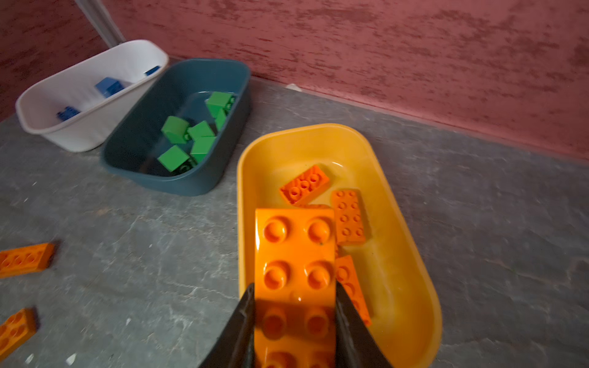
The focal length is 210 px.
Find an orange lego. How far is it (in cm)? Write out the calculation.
Position in the image: (295, 234)
Endpoints: (255, 288), (335, 288)
Apparent size = 335 - 255 = 80 px
Actual size: about 3.0 cm
Distance = focal length * actual size / apparent size = 210 * 3.0 / 80 = 7.9 cm
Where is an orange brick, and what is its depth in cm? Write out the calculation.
Position in the image: (309, 184)
Endpoints: (286, 201), (325, 174)
Apparent size = sqrt((325 - 286)^2 + (201 - 174)^2) = 47 px
Actual size: about 6.4 cm
Distance = focal length * actual size / apparent size = 210 * 6.4 / 47 = 28.6 cm
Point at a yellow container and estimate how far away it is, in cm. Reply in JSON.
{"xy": [395, 281], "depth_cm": 21.8}
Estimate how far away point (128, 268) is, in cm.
26.6
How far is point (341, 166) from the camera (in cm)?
30.9
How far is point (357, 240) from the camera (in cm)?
23.9
